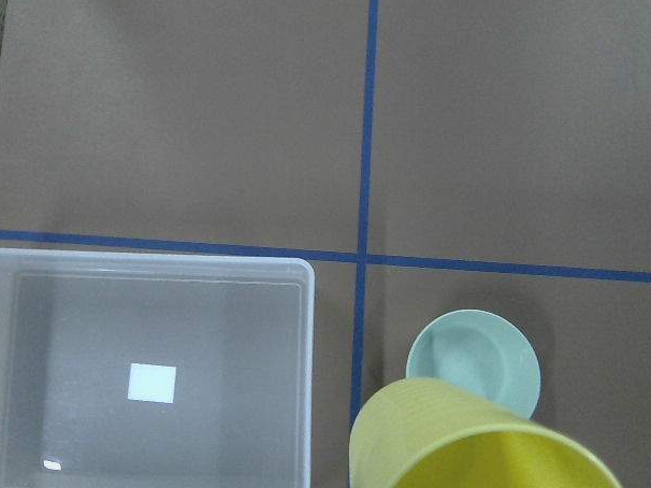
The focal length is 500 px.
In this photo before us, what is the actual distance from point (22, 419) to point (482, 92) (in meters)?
0.572

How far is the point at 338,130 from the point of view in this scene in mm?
523

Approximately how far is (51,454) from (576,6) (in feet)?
2.327

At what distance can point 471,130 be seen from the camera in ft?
1.713

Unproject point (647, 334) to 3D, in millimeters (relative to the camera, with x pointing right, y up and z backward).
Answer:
(319, -90, -494)

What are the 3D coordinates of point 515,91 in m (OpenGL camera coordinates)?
(0.199, 0.159, -0.527)

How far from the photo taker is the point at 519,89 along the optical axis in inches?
20.76

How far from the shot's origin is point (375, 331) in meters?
0.497

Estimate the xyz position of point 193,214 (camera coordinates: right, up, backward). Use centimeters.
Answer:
(-13.5, 3.0, -51.3)

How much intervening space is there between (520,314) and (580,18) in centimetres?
32.3

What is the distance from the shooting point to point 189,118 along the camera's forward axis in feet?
1.723

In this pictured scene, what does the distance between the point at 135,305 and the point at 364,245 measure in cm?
23.8

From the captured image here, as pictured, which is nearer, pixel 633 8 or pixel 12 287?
pixel 12 287

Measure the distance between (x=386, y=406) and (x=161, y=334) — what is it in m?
0.354

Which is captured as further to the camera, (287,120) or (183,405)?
(287,120)

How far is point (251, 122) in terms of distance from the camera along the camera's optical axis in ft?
1.720

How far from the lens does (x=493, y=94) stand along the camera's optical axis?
0.527 metres

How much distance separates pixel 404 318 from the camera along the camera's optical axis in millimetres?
499

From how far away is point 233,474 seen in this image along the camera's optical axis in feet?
1.572

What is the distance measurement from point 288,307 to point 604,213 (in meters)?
0.335
